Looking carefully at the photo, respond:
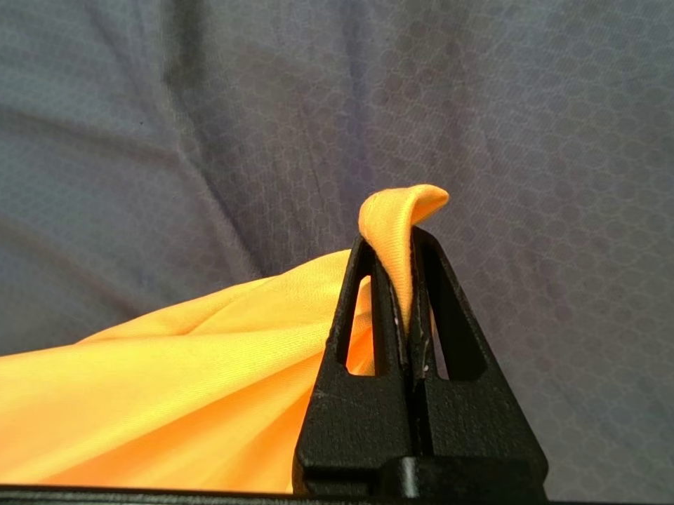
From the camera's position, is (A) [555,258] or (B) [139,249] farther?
(B) [139,249]

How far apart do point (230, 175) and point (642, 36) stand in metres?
0.169

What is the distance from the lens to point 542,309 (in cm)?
16.9

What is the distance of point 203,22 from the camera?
0.682 ft

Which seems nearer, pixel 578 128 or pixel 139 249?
pixel 578 128

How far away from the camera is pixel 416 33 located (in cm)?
17.8

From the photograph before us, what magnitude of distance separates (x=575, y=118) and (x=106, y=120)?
22.3cm

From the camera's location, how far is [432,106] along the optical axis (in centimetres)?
17.7

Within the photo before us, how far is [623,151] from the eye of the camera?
0.516ft

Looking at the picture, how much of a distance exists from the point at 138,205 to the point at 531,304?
0.632ft

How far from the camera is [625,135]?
157 millimetres

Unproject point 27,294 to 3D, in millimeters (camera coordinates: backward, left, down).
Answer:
(-264, 179, 24)

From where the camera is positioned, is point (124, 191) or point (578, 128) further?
point (124, 191)

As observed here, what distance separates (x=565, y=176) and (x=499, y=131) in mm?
30

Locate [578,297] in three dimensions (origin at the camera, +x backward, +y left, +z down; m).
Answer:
(-0.164, -0.091, 0.017)

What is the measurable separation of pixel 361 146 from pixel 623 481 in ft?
0.541

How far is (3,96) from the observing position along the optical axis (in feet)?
0.861

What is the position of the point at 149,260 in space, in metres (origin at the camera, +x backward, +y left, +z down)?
(-0.230, 0.094, 0.004)

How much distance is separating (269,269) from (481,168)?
10.0cm

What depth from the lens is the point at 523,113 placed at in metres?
0.168

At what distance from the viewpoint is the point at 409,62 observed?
0.587ft
